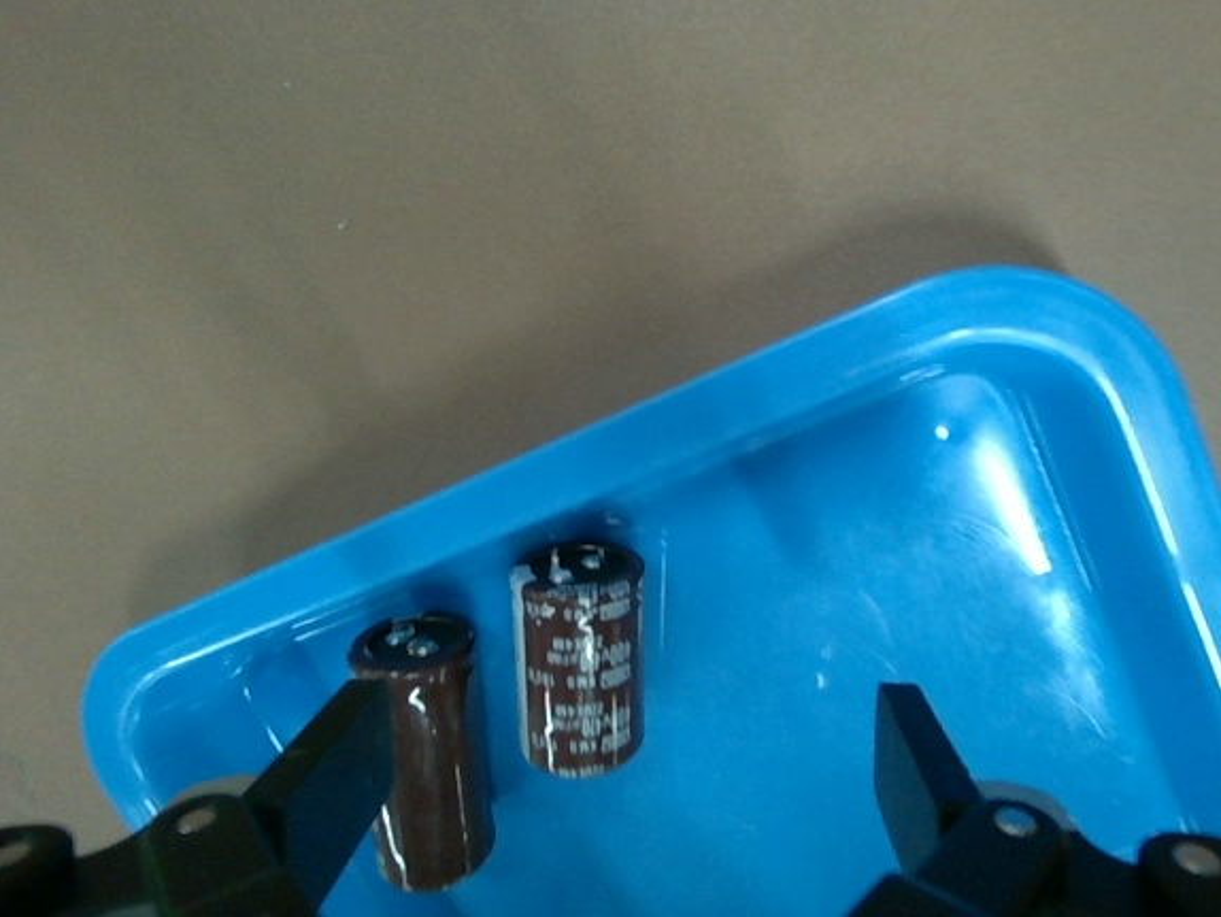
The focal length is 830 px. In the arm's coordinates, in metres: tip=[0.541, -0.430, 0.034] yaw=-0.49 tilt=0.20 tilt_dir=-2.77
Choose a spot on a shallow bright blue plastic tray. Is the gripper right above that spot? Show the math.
Shallow bright blue plastic tray: pixel (949, 492)
Going straight down, the gripper lands at: (654, 662)
Gap right in the picture ≈ 0.065 m
Gap up in the picture ≈ 0.039 m
Picture right, in the arm's axes = (cos(yaw), sin(yaw)) = (cos(-0.49), sin(-0.49)) = (0.882, -0.471)
Picture up, in the arm's axes = (-sin(yaw), cos(yaw)) = (0.471, 0.882)
Move = gap right × picture right + gap up × picture up = 0.065 × (0.882, -0.471) + 0.039 × (0.471, 0.882) = (0.076, 0.004) m
New position = tip + move = (0.541, -0.430) + (0.076, 0.004) = (0.617, -0.426) m
Length of the move = √(0.076² + 0.004²) = 0.076 m
Lined up (within 0.02 m)? 0.076 ≥ 0.02, so no
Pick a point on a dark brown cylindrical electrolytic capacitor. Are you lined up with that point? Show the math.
Dark brown cylindrical electrolytic capacitor: pixel (577, 592)
Going straight down, the gripper lands at: (654, 662)
Gap right in the picture ≈ -0.014 m
Gap up in the picture ≈ 0.023 m
Picture right, in the arm's axes = (cos(yaw), sin(yaw)) = (cos(-0.49), sin(-0.49)) = (0.882, -0.471)
Picture up, in the arm's axes = (-sin(yaw), cos(yaw)) = (0.471, 0.882)
Move = gap right × picture right + gap up × picture up = -0.014 × (0.882, -0.471) + 0.023 × (0.471, 0.882) = (-0.002, 0.027) m
New position = tip + move = (0.541, -0.430) + (-0.002, 0.027) = (0.539, -0.403) m
Length of the move = √((-0.002)² + 0.027²) = 0.027 m
Lined up (within 0.02 m)? 0.027 ≥ 0.02, so no
